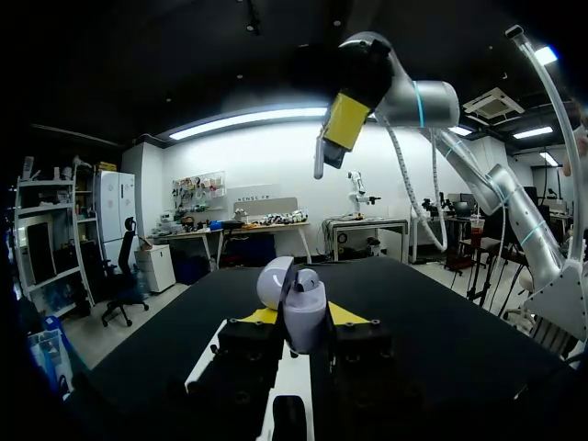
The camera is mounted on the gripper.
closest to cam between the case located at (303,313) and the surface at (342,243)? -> The case located at (303,313)
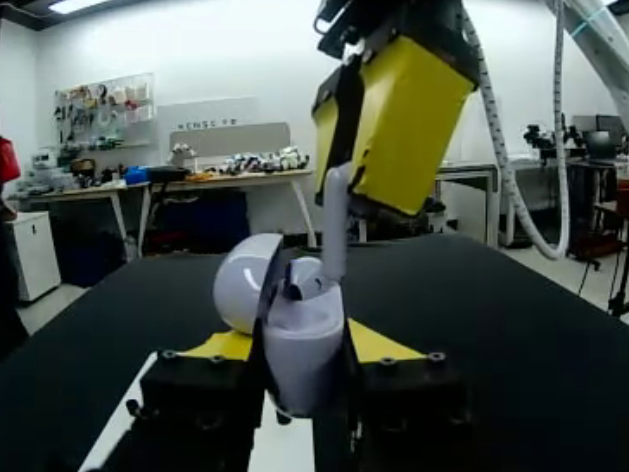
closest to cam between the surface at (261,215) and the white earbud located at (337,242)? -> The white earbud located at (337,242)
